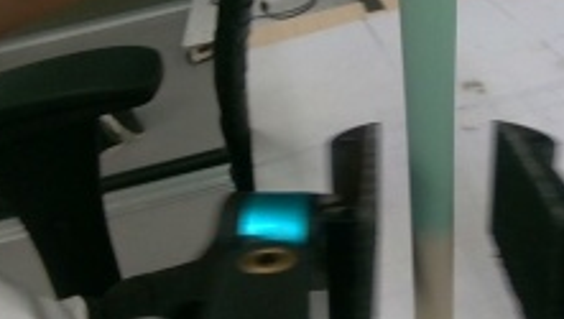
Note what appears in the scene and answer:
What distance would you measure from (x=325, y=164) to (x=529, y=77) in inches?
6.67

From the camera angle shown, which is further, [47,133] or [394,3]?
[394,3]

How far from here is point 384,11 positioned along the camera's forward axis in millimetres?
555

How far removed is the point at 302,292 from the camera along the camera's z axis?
0.199ft

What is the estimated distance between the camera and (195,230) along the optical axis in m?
1.43

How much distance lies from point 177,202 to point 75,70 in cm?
108.3

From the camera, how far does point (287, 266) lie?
0.216ft

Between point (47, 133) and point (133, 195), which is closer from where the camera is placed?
point (47, 133)

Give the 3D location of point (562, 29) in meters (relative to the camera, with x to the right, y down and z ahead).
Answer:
(0.239, -0.111, 0.437)

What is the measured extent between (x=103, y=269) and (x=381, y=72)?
12.31 inches

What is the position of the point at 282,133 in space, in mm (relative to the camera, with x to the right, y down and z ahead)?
(2, -19, 414)

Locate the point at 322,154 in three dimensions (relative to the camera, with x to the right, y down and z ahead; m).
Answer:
(0.029, -0.004, 0.379)

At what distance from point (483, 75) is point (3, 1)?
31.3cm

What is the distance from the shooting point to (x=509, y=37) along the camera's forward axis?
448 millimetres

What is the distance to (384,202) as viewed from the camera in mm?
324

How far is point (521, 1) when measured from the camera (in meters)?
0.50

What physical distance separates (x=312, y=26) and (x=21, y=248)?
113.4 centimetres

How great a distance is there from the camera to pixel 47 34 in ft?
9.13

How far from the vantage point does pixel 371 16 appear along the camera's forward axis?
552 mm

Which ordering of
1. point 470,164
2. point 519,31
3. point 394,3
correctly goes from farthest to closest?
1. point 394,3
2. point 519,31
3. point 470,164

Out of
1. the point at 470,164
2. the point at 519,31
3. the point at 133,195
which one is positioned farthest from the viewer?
the point at 133,195

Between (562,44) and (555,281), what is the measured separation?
1.341 feet
